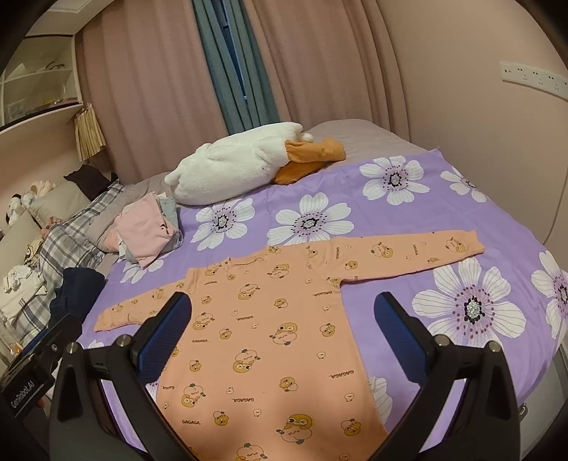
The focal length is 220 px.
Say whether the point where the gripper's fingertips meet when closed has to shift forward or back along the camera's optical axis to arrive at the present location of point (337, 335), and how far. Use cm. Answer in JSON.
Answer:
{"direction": "forward", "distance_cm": 17.4}

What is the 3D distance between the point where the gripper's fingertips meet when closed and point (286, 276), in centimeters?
31.9

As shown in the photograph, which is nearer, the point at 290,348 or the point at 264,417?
the point at 264,417

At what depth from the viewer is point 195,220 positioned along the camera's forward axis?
2.405 feet

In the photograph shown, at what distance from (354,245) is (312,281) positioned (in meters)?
0.126

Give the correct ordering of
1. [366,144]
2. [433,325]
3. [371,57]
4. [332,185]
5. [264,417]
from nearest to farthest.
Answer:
[264,417] < [433,325] < [332,185] < [366,144] < [371,57]

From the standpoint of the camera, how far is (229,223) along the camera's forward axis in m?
0.693

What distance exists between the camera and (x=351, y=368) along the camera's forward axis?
25.1 cm

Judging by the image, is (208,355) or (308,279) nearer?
(208,355)

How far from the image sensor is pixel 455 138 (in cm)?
85.9

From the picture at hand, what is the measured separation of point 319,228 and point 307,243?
68 mm

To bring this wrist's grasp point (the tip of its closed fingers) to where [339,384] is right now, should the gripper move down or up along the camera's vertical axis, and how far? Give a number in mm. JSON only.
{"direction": "down", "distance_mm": 172}

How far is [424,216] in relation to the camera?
1.552 ft

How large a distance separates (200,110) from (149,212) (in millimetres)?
899

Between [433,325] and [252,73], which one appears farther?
[252,73]

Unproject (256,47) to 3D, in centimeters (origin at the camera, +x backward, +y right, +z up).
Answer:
(-97.9, -17.6, 114.0)

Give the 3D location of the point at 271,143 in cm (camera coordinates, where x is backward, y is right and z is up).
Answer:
(-62.2, -4.1, 26.8)

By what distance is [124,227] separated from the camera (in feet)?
2.094

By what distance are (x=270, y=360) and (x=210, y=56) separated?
1531mm

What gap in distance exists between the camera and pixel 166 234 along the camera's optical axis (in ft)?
2.142

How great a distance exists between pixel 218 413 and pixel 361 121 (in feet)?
4.825

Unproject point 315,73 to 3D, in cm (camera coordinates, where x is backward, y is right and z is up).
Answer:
(-108.9, 19.0, 98.9)

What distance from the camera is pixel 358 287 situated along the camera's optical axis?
0.371 metres

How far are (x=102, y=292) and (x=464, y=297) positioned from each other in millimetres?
1025

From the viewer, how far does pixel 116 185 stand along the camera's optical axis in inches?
45.05

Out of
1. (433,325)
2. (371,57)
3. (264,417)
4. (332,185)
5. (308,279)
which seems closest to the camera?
(264,417)

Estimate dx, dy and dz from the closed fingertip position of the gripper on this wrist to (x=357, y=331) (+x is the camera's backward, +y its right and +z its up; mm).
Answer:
(-170, 111, -118)
